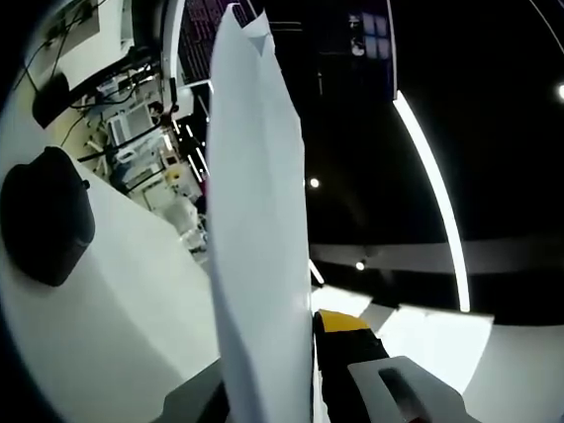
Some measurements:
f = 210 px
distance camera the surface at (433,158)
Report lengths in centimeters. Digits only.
135.9

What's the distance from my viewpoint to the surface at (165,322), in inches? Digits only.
6.5

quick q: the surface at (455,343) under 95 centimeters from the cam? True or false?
False

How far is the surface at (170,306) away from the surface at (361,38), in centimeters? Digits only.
75.9

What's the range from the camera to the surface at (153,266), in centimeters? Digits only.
25.3

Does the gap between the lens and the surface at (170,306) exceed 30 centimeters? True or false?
False

